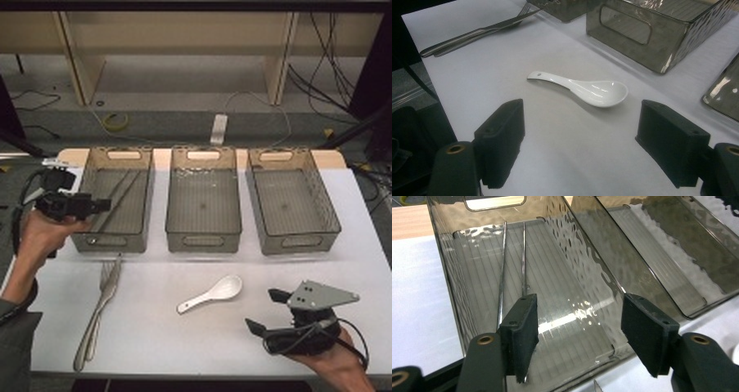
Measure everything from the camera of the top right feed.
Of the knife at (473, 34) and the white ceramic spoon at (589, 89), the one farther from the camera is the knife.
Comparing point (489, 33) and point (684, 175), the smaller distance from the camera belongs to point (684, 175).
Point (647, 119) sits 9.3 cm from the camera.
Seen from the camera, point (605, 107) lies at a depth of 21.0 cm.
